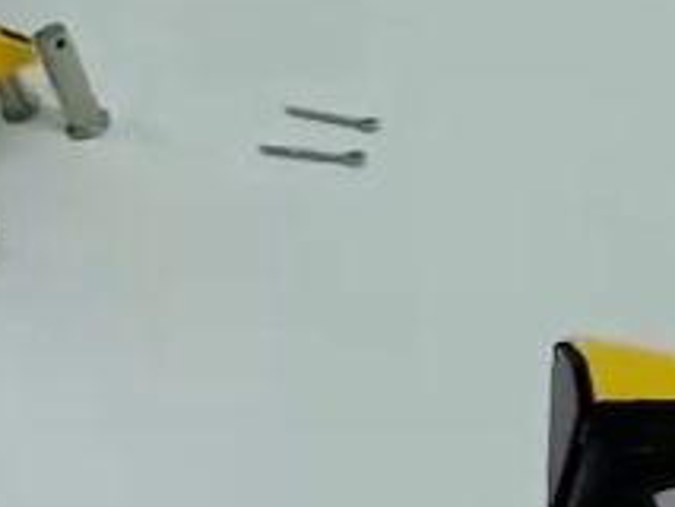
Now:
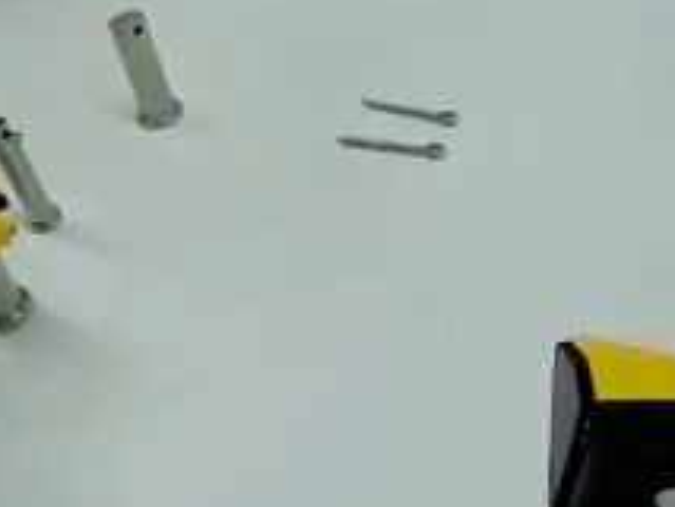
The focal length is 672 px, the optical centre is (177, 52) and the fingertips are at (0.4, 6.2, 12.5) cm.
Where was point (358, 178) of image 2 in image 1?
[283, 187]
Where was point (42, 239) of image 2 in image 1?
out of view
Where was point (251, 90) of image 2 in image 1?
[180, 95]
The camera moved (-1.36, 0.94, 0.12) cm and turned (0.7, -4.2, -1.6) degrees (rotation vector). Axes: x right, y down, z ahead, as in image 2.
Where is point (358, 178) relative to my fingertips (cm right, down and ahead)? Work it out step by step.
In image 1: (283, 187)
Lens distortion: too large to triangulate
Depth ~ 29.3 cm
Right of the camera ~ 8.2 cm
Down from the camera ~ 5.7 cm
From the fingertips = (right, down, depth) - fingertips = (8.2, 5.7, 29.3) - (0.4, 6.2, 12.5) = (7.8, -0.5, 16.8) cm
Between the fingers? no
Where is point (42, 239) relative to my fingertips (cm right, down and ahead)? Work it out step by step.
In image 1: out of view, so can't triangulate
Depth ~ 31.8 cm
Right of the camera ~ -6.7 cm
Down from the camera ~ 9.2 cm
From the fingertips = (right, down, depth) - fingertips = (-6.7, 9.2, 31.8) - (0.4, 6.2, 12.5) = (-7.1, 3.0, 19.3) cm
Between the fingers? no
